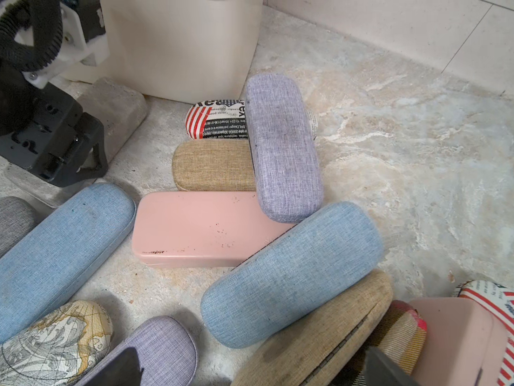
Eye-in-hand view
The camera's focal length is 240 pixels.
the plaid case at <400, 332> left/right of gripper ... right
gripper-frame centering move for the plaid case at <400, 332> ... right: 4.3 in, then down: 2.1 in
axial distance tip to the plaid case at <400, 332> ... 2.3 in
